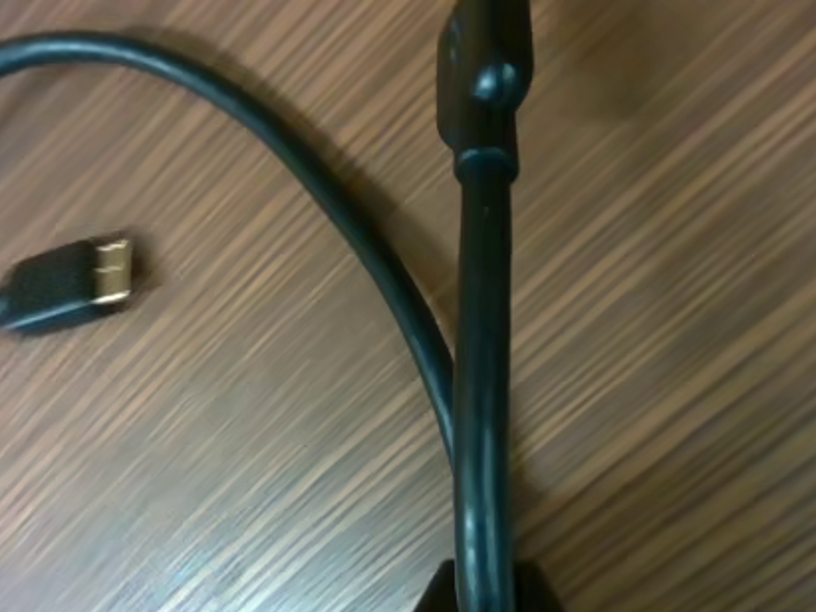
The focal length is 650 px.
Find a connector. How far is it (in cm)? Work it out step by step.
Pixel: (70, 285)
Opposite edges: (6, 307), (132, 265)
Span in the image = sqrt((132 - 6)^2 + (307 - 265)^2) = 133 px
Physical span: about 2.7 cm
Distance from the camera = focal length * physical span / span in the image = 650 * 2.7 / 133 = 13.2 cm
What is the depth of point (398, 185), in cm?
11.4
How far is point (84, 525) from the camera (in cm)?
12.5
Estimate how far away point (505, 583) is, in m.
0.069
